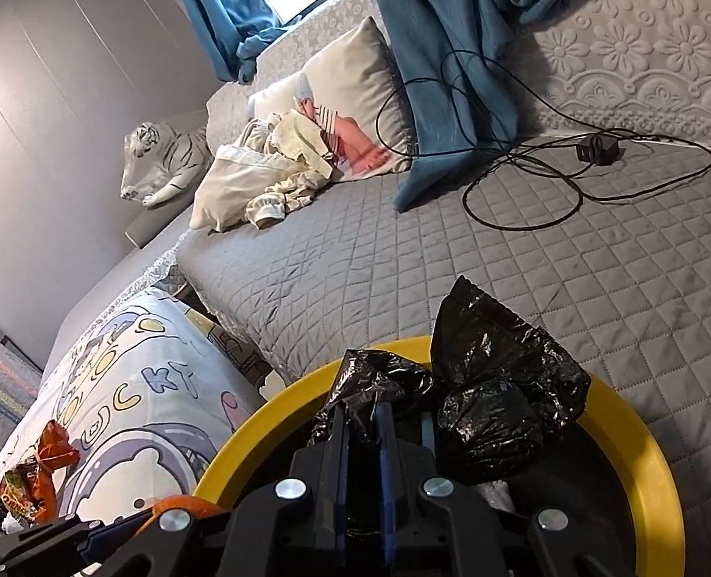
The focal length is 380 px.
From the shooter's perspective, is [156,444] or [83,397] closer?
[156,444]

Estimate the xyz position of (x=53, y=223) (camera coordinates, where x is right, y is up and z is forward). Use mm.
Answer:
(-1898, 461, 1765)

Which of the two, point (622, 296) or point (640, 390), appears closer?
point (640, 390)

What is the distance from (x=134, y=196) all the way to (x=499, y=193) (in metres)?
2.052

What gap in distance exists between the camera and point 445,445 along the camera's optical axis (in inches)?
4.76

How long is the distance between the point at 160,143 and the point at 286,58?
3.665ft

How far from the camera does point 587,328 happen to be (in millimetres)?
285

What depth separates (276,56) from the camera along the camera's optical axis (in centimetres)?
122.8

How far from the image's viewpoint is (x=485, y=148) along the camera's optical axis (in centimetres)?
62.6

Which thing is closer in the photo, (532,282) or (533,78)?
(532,282)

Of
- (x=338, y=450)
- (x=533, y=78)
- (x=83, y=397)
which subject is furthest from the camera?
(x=533, y=78)

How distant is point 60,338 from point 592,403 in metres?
2.245

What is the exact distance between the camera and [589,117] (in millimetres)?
535

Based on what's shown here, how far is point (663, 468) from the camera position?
0.354 feet

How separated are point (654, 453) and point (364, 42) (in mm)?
881

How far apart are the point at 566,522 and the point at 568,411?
0.069m

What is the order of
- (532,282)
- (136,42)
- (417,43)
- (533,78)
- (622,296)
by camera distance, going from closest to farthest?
(622,296) → (532,282) → (533,78) → (417,43) → (136,42)

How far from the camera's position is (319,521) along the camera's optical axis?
6.8cm

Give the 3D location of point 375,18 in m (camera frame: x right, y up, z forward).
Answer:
(0.043, 0.641, 0.715)

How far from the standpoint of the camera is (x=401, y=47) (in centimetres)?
68.1

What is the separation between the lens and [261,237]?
0.869 metres

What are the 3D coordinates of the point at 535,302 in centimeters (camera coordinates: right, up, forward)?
(17.7, -1.1, 33.9)

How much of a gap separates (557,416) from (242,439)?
19.6 cm
